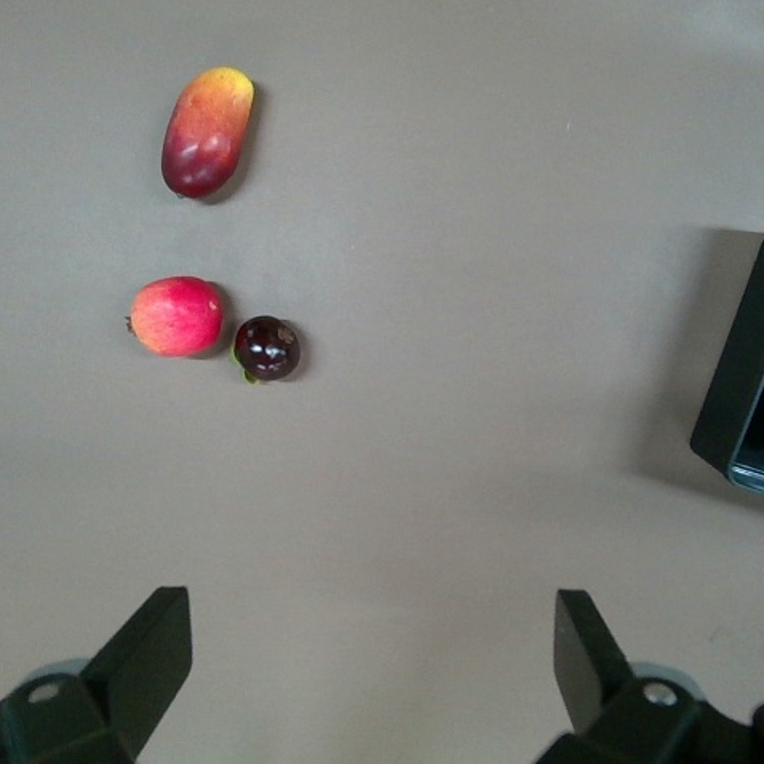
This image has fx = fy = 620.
> Up-down offset from the TCP line to the smooth red fruit at pixel (176, 315), per the wrist camera?
About 91mm up.
> Find the gripper displacement, left-right and up-down in the camera view, that aligns it with the dark round fruit at pixel (266, 347).
You'd go 122mm to the left and 63mm up.
> How far in front of the end effector tip, along its axis, is the dark round fruit at pixel (266, 347)?
403mm forward.
